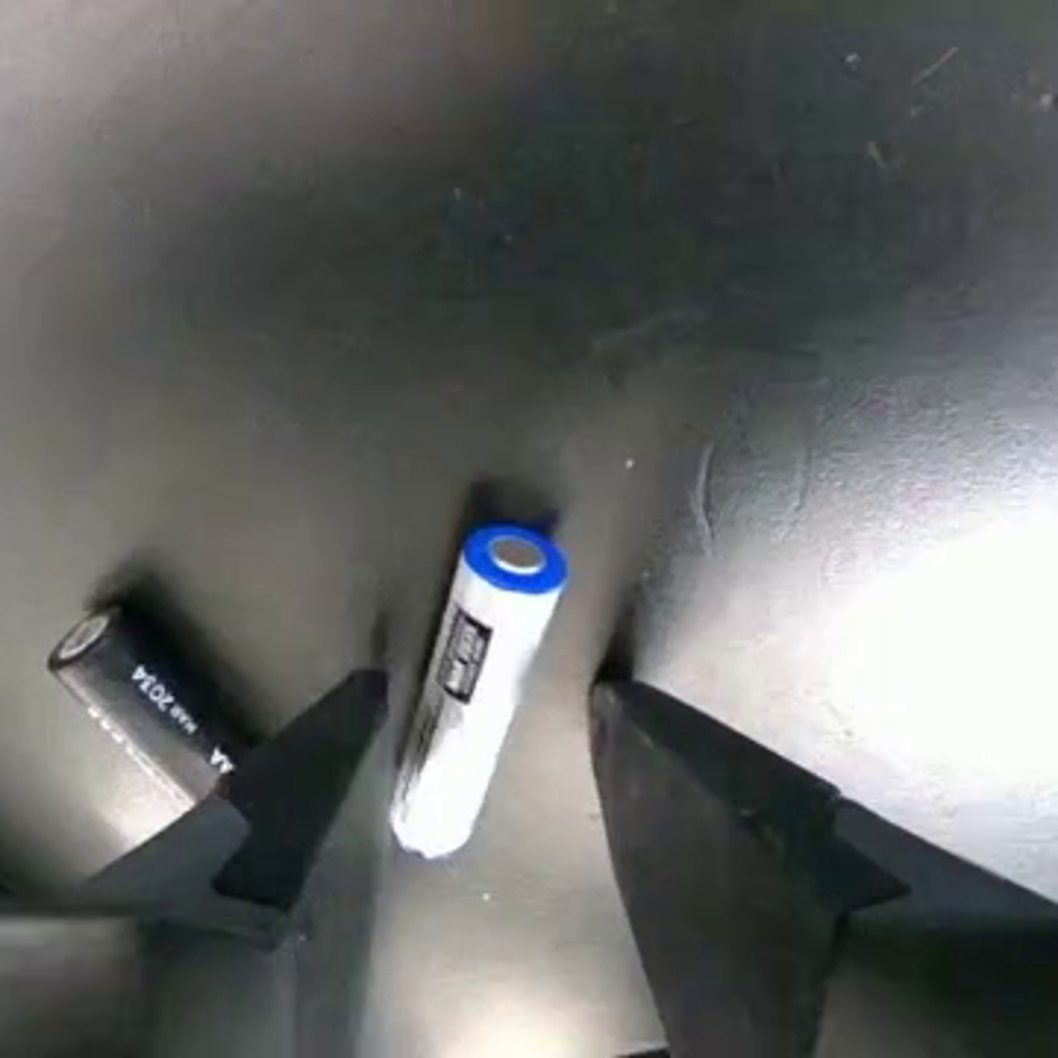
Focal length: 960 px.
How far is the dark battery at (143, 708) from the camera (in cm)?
11.2
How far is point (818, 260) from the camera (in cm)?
7.9
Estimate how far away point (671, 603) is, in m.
0.104
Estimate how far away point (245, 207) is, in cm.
8.4
